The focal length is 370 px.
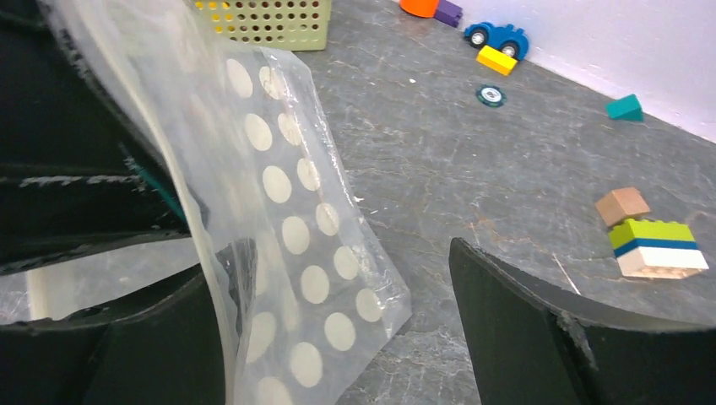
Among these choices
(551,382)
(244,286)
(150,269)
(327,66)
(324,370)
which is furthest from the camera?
(327,66)

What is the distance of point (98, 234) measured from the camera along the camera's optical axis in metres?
0.115

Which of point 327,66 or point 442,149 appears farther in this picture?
point 327,66

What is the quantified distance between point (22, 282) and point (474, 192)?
1.421 ft

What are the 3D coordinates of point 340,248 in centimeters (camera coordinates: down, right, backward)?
(4.3, -1.5, -35.1)

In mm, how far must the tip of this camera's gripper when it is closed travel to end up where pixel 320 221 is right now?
213

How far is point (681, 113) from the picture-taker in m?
0.500

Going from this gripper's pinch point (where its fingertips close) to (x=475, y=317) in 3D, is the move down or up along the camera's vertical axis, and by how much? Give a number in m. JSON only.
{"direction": "down", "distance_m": 0.020}

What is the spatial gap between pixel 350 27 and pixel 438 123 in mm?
210

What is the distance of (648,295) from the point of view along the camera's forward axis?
36.0 cm

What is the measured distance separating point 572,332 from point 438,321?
0.277 metres

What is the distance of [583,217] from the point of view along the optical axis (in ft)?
1.314

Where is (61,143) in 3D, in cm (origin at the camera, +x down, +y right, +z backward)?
(-1.7, -8.2, -10.1)

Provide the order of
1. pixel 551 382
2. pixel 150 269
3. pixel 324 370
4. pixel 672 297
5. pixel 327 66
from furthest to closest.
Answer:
pixel 327 66
pixel 672 297
pixel 150 269
pixel 324 370
pixel 551 382

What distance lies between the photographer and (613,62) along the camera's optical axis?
50.2cm

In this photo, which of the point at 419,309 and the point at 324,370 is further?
the point at 419,309

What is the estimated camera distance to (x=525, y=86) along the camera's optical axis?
0.504 meters

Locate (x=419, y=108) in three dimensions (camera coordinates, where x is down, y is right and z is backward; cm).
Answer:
(-12.0, 7.9, -46.0)

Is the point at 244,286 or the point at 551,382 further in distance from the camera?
the point at 244,286

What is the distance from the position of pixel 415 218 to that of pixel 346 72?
229mm

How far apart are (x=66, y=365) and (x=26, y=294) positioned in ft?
1.144

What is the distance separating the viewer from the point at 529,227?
1.269 feet

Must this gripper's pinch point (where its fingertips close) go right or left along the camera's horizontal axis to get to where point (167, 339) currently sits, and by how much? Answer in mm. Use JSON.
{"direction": "left", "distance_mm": 39}

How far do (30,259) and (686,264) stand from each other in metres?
0.476

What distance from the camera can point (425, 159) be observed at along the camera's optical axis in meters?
0.420

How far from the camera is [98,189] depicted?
0.112 meters

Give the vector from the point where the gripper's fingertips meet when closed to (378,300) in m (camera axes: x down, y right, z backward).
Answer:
(0.071, 0.022, -0.181)
